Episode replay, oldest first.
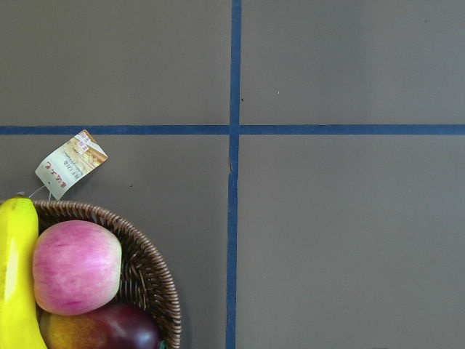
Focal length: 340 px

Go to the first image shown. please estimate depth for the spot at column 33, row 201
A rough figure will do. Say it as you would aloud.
Thirty-three centimetres
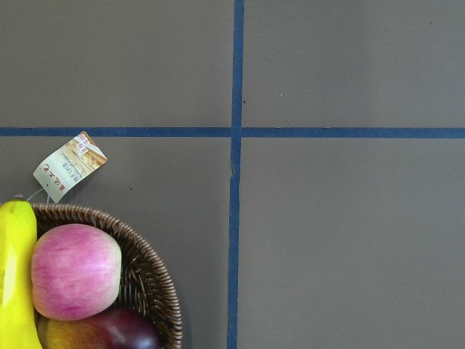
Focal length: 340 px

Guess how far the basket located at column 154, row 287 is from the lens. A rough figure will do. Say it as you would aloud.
Thirty-four centimetres
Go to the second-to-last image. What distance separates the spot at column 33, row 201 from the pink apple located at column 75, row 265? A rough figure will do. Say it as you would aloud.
Nine centimetres
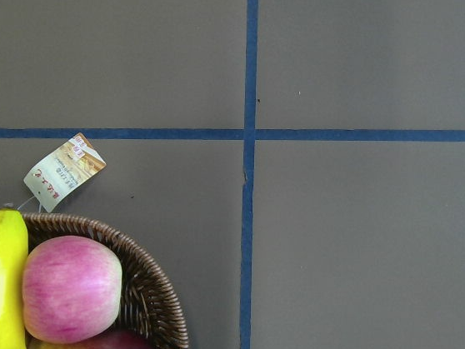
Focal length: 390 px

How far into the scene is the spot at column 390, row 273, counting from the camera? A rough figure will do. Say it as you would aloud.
Thirty-four centimetres
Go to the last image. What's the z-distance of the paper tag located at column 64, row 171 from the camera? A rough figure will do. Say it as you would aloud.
Thirty-seven centimetres
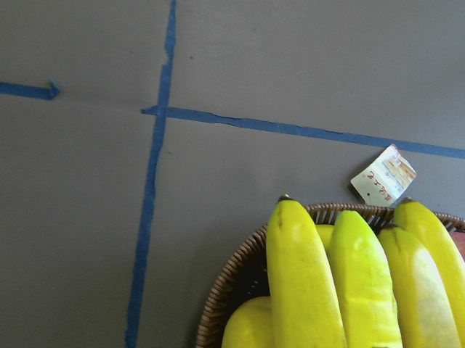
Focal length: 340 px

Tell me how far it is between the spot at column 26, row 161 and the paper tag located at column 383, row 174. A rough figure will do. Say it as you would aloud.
Thirty-two centimetres
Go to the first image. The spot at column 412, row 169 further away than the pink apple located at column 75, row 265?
Yes
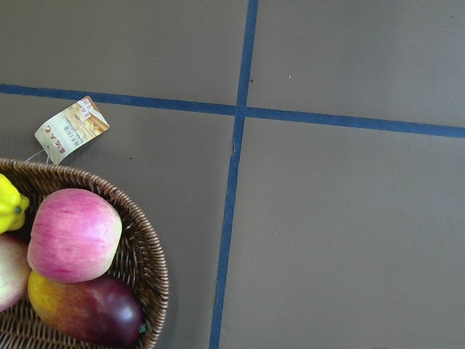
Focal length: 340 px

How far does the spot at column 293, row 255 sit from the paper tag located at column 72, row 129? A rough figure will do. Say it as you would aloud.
Twenty-six centimetres
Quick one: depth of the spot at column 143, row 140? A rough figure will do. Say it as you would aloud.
Thirty-five centimetres
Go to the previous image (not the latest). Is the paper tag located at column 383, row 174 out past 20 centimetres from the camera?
Yes
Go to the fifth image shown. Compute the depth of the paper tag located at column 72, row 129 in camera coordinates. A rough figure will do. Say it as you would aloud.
Thirty-five centimetres
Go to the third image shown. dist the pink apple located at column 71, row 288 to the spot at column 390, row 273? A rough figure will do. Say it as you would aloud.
Twenty-six centimetres
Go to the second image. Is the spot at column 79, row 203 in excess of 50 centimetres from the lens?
No
